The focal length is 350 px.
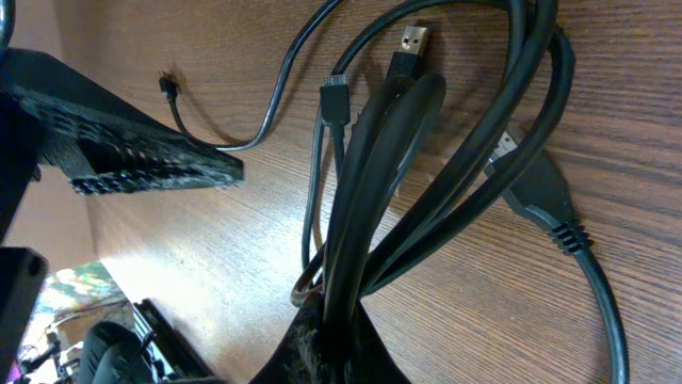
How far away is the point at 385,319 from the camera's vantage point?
20.7 centimetres

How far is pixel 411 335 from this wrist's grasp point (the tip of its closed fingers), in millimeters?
119

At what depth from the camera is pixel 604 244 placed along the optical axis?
12.6cm

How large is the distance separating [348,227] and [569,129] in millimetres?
103

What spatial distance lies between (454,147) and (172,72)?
12.46 inches

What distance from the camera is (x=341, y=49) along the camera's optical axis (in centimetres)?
19.7

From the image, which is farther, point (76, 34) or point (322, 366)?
point (76, 34)

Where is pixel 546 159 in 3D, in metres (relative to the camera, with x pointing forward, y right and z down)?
(0.130, 0.079, -0.012)

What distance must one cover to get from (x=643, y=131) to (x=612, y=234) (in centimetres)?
3.7

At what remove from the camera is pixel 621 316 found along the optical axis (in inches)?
4.95

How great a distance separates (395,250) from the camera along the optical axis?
0.095 m

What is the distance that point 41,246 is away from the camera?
74.8 cm

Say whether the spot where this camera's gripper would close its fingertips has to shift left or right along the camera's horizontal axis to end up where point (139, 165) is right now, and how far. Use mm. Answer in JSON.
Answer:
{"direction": "left", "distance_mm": 85}

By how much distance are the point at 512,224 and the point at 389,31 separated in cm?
11.0

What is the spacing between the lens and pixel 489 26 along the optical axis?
14.0cm

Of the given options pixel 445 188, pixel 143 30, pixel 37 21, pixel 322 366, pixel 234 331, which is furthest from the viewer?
pixel 37 21

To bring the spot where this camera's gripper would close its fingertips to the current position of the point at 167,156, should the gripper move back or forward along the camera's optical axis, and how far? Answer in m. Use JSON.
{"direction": "forward", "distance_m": 0.038}

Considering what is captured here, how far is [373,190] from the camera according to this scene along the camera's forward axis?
74mm

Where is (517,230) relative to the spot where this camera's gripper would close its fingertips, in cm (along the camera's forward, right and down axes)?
(5.2, 7.6, -1.8)

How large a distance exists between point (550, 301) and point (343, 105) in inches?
5.12

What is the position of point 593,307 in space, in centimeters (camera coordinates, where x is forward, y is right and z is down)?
(13.1, 9.8, 4.5)

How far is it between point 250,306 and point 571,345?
0.847 ft

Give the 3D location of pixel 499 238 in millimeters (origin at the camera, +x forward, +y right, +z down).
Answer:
(152, 71, 21)

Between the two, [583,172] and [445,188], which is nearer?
[445,188]

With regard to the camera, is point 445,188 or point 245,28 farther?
point 245,28

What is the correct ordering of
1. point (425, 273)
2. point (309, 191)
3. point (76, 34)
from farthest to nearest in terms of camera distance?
point (76, 34), point (309, 191), point (425, 273)

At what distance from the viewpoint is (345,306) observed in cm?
7.5
